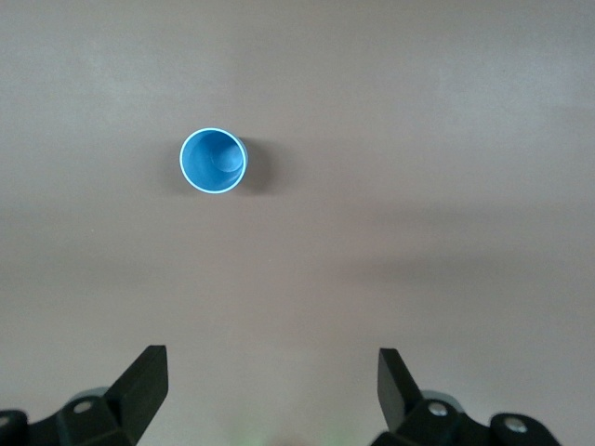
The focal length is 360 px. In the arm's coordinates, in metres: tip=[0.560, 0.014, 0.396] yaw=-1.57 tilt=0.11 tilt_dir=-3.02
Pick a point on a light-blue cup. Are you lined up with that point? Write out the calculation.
Light-blue cup: at (214, 155)
Going straight down, the gripper lands at: (286, 205)
Gap right in the picture ≈ -0.105 m
Gap up in the picture ≈ 0.078 m
Picture right, in the arm's axes = (cos(yaw), sin(yaw)) = (cos(-1.57), sin(-1.57)) = (0.001, -1.000)
Picture up, in the arm's axes = (-sin(yaw), cos(yaw)) = (1.000, 0.001)
Move = gap right * picture right + gap up * picture up = -0.105 * (0.001, -1.000) + 0.078 * (1.000, 0.001) = (0.078, 0.105) m
Goal = tip + move = (0.560, 0.014) + (0.078, 0.105) = (0.638, 0.119) m
Length of the move = sqrt(0.078^2 + 0.105^2) = 0.131 m
Lined up (within 0.02 m)? 0.131 >= 0.02, so no
